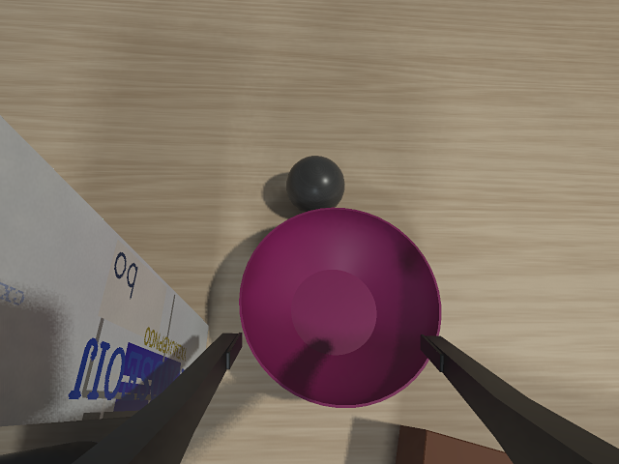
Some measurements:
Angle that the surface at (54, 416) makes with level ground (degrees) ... 90
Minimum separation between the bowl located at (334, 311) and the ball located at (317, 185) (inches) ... 0.4
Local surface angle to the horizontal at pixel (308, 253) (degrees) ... 43
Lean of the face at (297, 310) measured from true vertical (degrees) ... 90
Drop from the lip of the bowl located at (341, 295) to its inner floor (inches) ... 1.3
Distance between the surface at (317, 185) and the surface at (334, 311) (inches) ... 3.1
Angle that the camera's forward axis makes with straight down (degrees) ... 26
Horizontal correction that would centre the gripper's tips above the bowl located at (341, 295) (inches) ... 1.1
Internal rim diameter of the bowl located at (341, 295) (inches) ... 4.2
